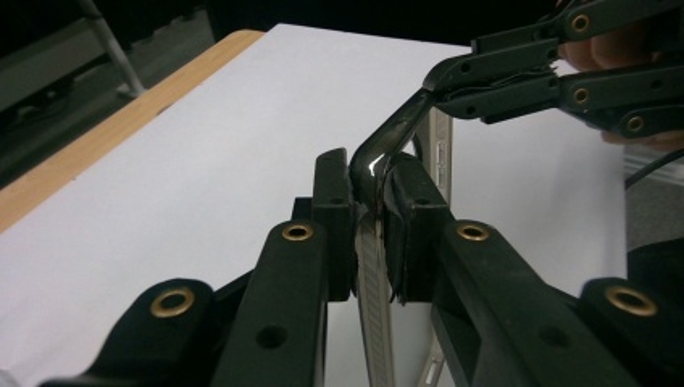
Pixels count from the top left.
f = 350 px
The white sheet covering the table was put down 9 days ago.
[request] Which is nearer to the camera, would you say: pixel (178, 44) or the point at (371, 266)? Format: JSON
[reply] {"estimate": "point at (371, 266)"}
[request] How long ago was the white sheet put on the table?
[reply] 9 days ago
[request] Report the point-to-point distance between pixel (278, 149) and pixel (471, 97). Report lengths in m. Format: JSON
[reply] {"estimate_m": 0.282}
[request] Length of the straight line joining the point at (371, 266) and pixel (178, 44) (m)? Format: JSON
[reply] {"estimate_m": 2.390}
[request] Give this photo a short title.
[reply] Two black grippers holding one object
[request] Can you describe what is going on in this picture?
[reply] Two black grippers hold a thin, dark and metallic-looking object between them above a white surface with a wooden edge.
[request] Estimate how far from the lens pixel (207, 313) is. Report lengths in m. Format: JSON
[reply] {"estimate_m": 0.061}
